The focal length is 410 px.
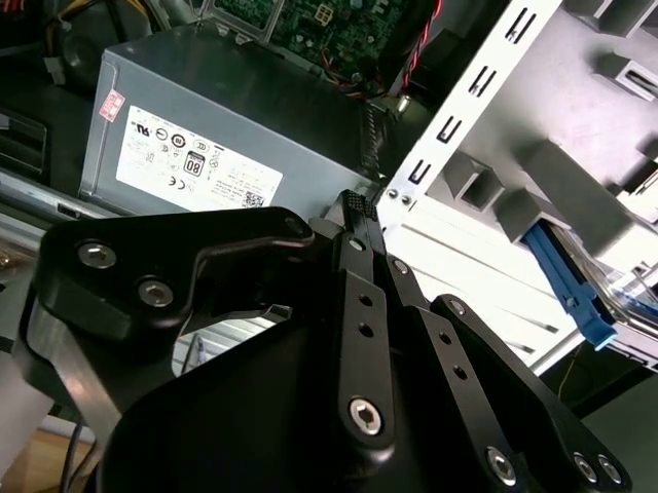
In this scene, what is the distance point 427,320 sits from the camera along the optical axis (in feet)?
0.32

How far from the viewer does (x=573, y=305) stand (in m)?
0.27

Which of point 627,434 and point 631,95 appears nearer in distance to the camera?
point 631,95

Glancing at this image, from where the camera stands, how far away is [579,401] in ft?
5.87

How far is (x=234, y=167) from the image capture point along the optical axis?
0.664ft

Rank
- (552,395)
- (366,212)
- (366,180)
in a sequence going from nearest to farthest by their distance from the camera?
(552,395) < (366,212) < (366,180)

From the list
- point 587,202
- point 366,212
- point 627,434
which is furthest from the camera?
point 627,434

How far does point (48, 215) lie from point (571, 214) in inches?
12.53

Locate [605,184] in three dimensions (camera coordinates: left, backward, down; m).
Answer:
(-0.246, -0.356, -0.054)

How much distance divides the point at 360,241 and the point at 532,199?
0.28 meters

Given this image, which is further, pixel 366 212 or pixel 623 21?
pixel 623 21

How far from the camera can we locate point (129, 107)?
0.616 feet

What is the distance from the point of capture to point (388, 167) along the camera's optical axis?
0.23 m

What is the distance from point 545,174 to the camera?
1.058 feet

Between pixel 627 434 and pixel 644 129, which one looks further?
pixel 627 434

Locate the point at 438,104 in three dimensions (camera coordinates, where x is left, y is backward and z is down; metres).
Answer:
(-0.047, -0.171, -0.059)

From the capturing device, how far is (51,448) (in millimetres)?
904

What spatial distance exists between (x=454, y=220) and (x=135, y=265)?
0.36 metres

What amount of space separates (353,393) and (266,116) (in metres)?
0.16

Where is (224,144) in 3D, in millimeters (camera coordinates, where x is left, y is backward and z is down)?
(50, -196, -48)

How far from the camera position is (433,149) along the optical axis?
17.6 cm

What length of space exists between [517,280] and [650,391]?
5.673 feet

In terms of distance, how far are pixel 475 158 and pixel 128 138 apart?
27.5 centimetres
